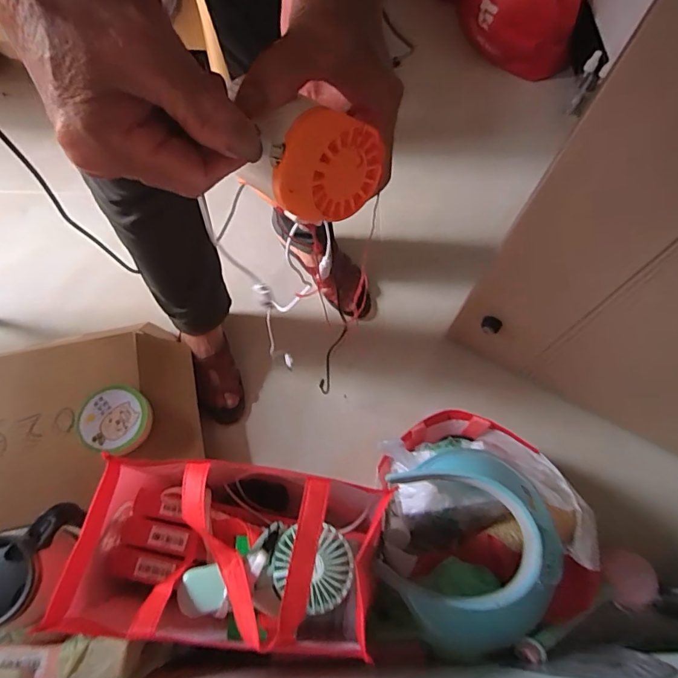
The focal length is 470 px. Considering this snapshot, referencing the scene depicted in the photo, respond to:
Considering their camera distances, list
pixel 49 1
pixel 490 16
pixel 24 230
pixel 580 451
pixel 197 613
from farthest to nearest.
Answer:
pixel 490 16 > pixel 24 230 > pixel 580 451 > pixel 197 613 > pixel 49 1

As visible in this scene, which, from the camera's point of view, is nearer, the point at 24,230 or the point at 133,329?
the point at 133,329

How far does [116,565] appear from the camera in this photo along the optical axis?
0.56 meters

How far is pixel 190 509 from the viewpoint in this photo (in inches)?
17.91

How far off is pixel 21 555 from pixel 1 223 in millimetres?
687

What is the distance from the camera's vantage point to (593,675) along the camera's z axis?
513 mm

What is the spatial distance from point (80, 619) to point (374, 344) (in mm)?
580

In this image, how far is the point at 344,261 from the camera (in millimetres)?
877

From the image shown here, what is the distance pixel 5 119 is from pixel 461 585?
4.222 ft

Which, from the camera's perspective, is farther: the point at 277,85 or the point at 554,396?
the point at 554,396

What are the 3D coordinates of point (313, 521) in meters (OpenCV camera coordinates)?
(-0.025, 0.175, 0.452)

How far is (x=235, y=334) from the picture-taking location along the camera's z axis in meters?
0.83

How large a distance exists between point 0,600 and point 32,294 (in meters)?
0.56

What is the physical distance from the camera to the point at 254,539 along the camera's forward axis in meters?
0.51

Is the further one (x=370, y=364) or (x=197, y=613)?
(x=370, y=364)

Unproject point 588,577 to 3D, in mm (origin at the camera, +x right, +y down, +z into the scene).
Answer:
(303, 290, 572)

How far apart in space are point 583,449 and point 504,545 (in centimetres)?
28.3

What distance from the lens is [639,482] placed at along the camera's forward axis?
30.98 inches

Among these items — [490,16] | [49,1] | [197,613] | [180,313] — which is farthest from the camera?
[490,16]

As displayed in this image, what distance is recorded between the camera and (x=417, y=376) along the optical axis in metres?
0.83

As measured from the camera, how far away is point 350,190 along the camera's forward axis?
25.5 centimetres

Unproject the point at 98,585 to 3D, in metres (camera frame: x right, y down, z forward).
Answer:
(-0.273, 0.280, 0.536)

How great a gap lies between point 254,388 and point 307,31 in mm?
653
